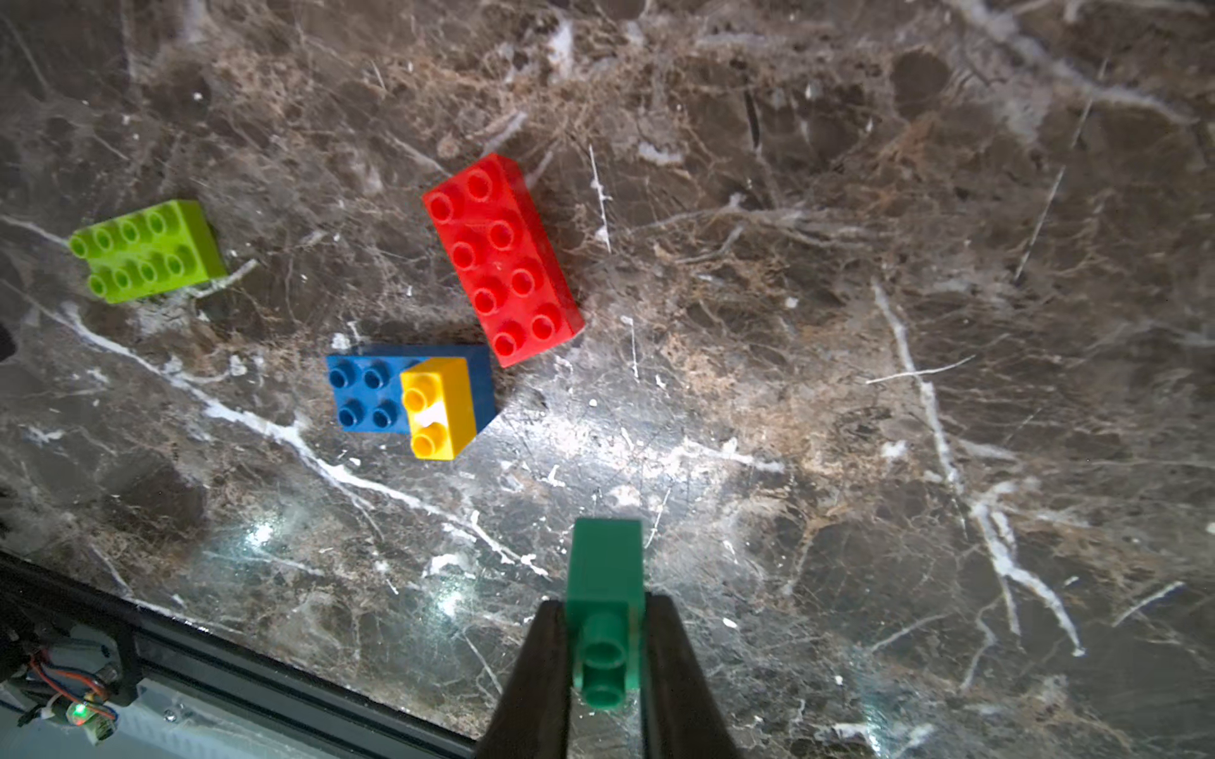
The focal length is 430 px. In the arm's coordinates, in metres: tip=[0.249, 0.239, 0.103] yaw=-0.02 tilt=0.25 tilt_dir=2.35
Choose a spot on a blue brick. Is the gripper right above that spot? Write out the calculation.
Blue brick: at (367, 398)
Spot straight below the gripper: (608, 621)
Offset right in the image: about -0.116 m
Offset up in the image: about 0.016 m
Image right, in the arm's axes = (cos(yaw), sin(yaw)) = (cos(-0.02), sin(-0.02)) = (1.000, -0.020)
Image up, in the arm's axes = (-sin(yaw), cos(yaw)) = (0.020, 1.000)
Move = offset right * image right + offset up * image up = -0.116 * (1.000, -0.020) + 0.016 * (0.020, 1.000) = (-0.116, 0.018) m
Goal = tip + move = (0.249, 0.239) + (-0.116, 0.018) = (0.133, 0.257) m
Length of the move = sqrt((-0.116)^2 + 0.018^2) = 0.117 m
Lined up (within 0.02 m)? 0.117 >= 0.02, so no
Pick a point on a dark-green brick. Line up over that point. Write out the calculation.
Dark-green brick: at (605, 565)
Spot straight below the gripper: (608, 621)
Offset right in the image: about 0.000 m
Offset up in the image: about 0.015 m
Image right, in the arm's axes = (cos(yaw), sin(yaw)) = (cos(-0.02), sin(-0.02)) = (1.000, -0.020)
Image up, in the arm's axes = (-sin(yaw), cos(yaw)) = (0.020, 1.000)
Move = offset right * image right + offset up * image up = 0.000 * (1.000, -0.020) + 0.015 * (0.020, 1.000) = (0.000, 0.015) m
Goal = tip + move = (0.249, 0.239) + (0.000, 0.015) = (0.249, 0.254) m
Length of the move = sqrt(0.000^2 + 0.015^2) = 0.015 m
Already lined up (within 0.02 m)? 0.015 < 0.02, so yes
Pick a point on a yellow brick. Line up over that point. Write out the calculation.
Yellow brick: at (438, 407)
Spot straight below the gripper: (608, 621)
Offset right in the image: about -0.072 m
Offset up in the image: about 0.023 m
Image right, in the arm's axes = (cos(yaw), sin(yaw)) = (cos(-0.02), sin(-0.02)) = (1.000, -0.020)
Image up, in the arm's axes = (-sin(yaw), cos(yaw)) = (0.020, 1.000)
Move = offset right * image right + offset up * image up = -0.072 * (1.000, -0.020) + 0.023 * (0.020, 1.000) = (-0.072, 0.024) m
Goal = tip + move = (0.249, 0.239) + (-0.072, 0.024) = (0.177, 0.263) m
Length of the move = sqrt((-0.072)^2 + 0.024^2) = 0.076 m
Already lined up (within 0.02 m)? 0.076 >= 0.02, so no
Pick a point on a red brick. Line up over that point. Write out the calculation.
Red brick: at (503, 259)
Spot straight below the gripper: (608, 621)
Offset right in the image: about -0.052 m
Offset up in the image: about 0.070 m
Image right, in the arm's axes = (cos(yaw), sin(yaw)) = (cos(-0.02), sin(-0.02)) = (1.000, -0.020)
Image up, in the arm's axes = (-sin(yaw), cos(yaw)) = (0.020, 1.000)
Move = offset right * image right + offset up * image up = -0.052 * (1.000, -0.020) + 0.070 * (0.020, 1.000) = (-0.051, 0.071) m
Goal = tip + move = (0.249, 0.239) + (-0.051, 0.071) = (0.198, 0.310) m
Length of the move = sqrt((-0.051)^2 + 0.071^2) = 0.087 m
Already lined up (within 0.02 m)? 0.087 >= 0.02, so no
